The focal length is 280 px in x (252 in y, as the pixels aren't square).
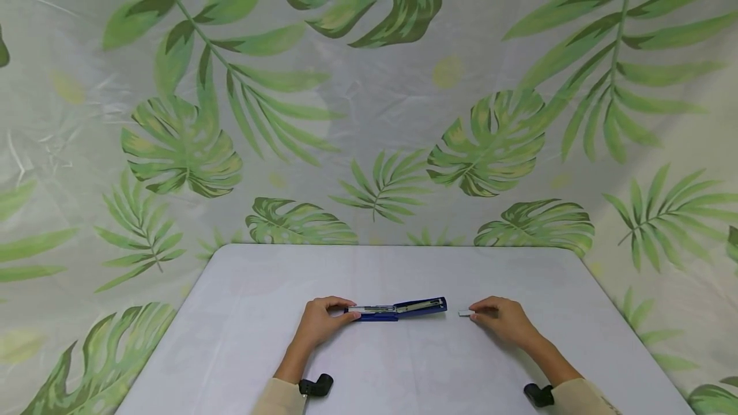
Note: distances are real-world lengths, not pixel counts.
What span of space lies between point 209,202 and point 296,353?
0.455m

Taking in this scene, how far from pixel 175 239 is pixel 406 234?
1.791 feet

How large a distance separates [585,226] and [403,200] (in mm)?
470

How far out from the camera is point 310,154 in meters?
0.572

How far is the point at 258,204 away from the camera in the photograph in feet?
2.313

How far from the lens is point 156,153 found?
0.559 meters

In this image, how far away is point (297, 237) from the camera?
30.65 inches

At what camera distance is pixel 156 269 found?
1.867 feet

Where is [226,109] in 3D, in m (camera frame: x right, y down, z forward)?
(-0.261, -0.209, 0.528)

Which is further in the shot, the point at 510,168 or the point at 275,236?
the point at 275,236

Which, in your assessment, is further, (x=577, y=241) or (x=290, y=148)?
(x=577, y=241)

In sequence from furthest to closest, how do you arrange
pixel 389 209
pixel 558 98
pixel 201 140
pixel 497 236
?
1. pixel 497 236
2. pixel 389 209
3. pixel 201 140
4. pixel 558 98

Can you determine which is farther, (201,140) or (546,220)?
(546,220)

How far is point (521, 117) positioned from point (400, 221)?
35.8 cm

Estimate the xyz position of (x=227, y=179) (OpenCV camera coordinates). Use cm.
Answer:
(-31.3, -7.7, 64.1)

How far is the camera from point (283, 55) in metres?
0.443

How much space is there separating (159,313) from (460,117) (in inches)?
29.03

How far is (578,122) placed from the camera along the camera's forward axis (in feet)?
1.644

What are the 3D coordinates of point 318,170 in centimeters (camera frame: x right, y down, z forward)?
(-9.8, -9.1, 60.0)

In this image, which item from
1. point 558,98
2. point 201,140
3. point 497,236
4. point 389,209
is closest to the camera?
point 558,98

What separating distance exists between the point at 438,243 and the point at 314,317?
40.8 centimetres

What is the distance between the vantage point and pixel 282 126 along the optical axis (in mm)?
535

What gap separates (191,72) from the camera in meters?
0.461
